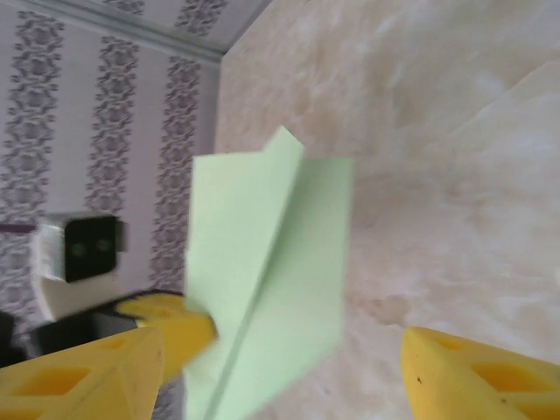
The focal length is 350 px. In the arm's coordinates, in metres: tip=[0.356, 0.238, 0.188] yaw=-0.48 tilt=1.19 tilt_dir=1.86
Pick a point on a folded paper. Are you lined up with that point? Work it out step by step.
Folded paper: pixel (271, 262)
Where the gripper would land if lowered vertically: right of the image
Error right in the image ~ -0.066 m
Error up in the image ~ 0.032 m
Image right, in the arm's axes = (cos(yaw), sin(yaw)) = (cos(-0.48), sin(-0.48)) = (0.887, -0.462)
Image up, in the arm's axes = (-sin(yaw), cos(yaw)) = (0.462, 0.887)
Move = error right * image right + error up * image up = -0.066 * (0.887, -0.462) + 0.032 * (0.462, 0.887) = (-0.044, 0.059) m
Target = tip + move = (0.356, 0.238) + (-0.044, 0.059) = (0.312, 0.297) m
Length of the move = sqrt((-0.044)**2 + 0.059**2) = 0.074 m
Lined up (within 0.02 m)? 0.074 >= 0.02, so no
